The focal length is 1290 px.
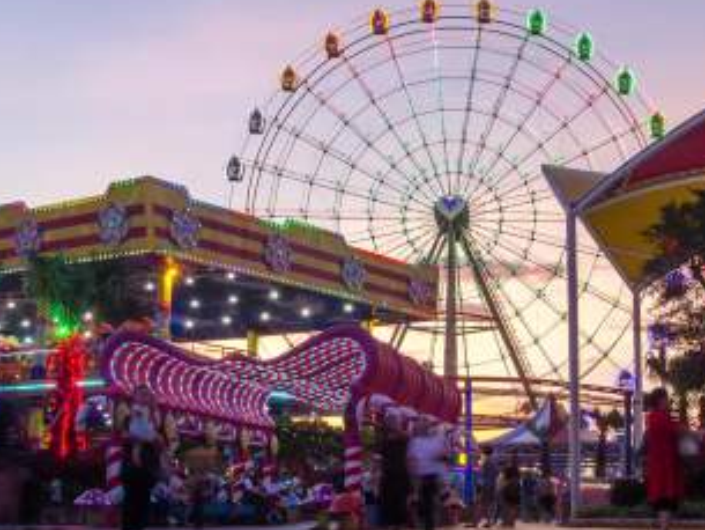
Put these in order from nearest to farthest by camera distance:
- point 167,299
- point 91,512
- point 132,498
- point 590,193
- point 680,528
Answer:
point 132,498
point 680,528
point 91,512
point 590,193
point 167,299

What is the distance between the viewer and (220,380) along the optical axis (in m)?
23.9

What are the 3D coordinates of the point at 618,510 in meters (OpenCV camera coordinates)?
(4.45, 4.09, 21.44)

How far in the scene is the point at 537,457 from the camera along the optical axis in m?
43.4

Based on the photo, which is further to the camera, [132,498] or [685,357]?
[685,357]

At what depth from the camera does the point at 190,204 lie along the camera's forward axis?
37.8m

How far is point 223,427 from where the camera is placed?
26044 millimetres

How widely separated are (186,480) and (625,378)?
17.0 meters

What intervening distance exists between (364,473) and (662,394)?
392 inches

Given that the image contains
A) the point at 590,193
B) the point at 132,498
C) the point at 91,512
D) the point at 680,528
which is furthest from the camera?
the point at 590,193

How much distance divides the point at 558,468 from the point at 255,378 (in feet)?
71.9

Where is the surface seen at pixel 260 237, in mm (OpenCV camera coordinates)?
(-2861, -870, 40263)

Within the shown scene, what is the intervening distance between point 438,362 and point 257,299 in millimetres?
7554

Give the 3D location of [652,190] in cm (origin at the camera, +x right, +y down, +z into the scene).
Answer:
(693, -170, 2932)

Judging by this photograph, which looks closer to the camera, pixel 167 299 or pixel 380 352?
pixel 380 352

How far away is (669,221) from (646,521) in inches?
226

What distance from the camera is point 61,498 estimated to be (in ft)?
71.2

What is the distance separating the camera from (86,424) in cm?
3063

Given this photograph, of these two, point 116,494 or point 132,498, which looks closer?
point 132,498

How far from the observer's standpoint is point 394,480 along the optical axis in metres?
14.7

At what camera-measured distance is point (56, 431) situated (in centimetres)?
2651

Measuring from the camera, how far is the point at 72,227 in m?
38.3

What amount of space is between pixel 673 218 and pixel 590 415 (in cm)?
2744
